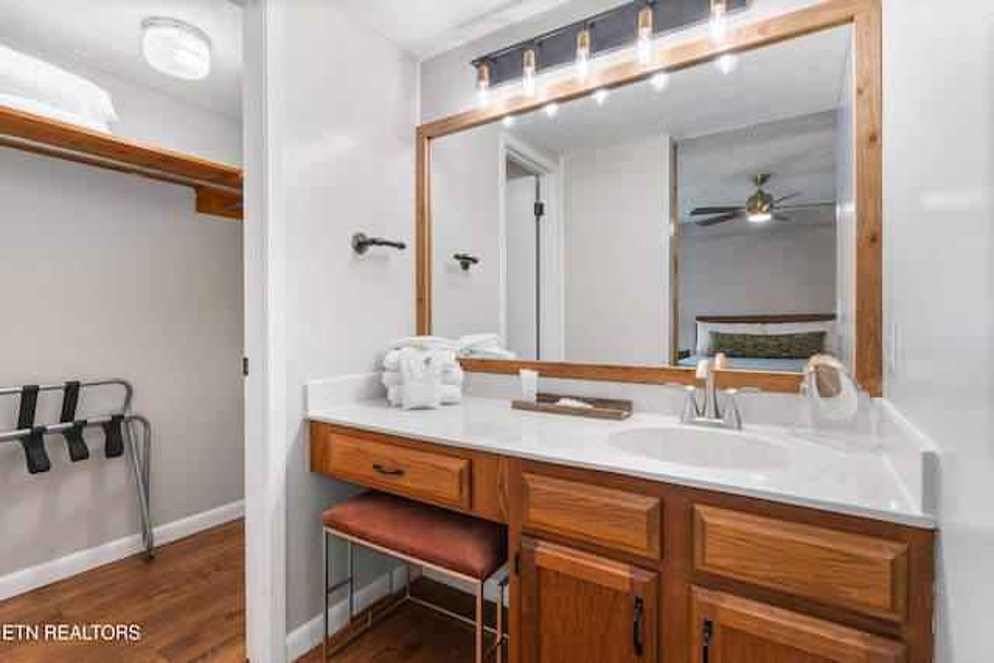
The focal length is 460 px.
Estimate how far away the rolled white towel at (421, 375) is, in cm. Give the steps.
Edge pixels: (421, 349), (421, 408)
Actual span ~ 21.2 cm
Span in the image = 408 - 349 = 59 px
Depth = focal length * actual span / span in the image = 460 * 21.2 / 59 = 165.3 cm
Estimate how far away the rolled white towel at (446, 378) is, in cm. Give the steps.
Edge pixels: (381, 376), (464, 376)
Actual span ~ 31.8 cm
Span in the image = 464 - 381 = 83 px
Depth = focal length * actual span / span in the image = 460 * 31.8 / 83 = 176.2 cm
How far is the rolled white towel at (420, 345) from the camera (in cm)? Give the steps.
Edge pixels: (391, 343), (461, 347)
Actual span ~ 27.8 cm
Span in the image = sqrt((461 - 391)**2 + (347 - 343)**2) = 70 px
Depth = focal length * actual span / span in the image = 460 * 27.8 / 70 = 182.7 cm
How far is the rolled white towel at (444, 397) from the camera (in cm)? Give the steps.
Edge pixels: (386, 397), (462, 396)
Actual span ~ 29.0 cm
Span in the image = sqrt((462 - 386)**2 + (397 - 396)**2) = 76 px
Depth = focal length * actual span / span in the image = 460 * 29.0 / 76 = 175.5 cm
